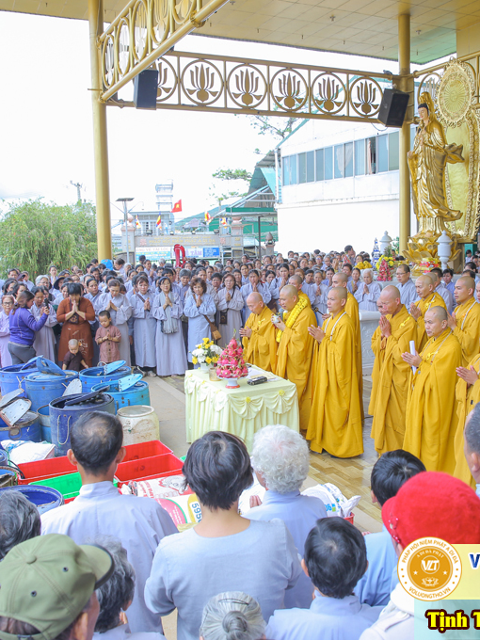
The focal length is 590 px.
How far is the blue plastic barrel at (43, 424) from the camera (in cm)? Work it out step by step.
Edge pixels: (43, 406), (46, 442)
Actual size ≈ 35.3 cm
Size in pixels = √((46 − 43)² + (442 − 406)²) = 36 px
Distance = focal length × actual size ÷ size in pixels = 590 × 35.3 ÷ 36 = 578.5 cm
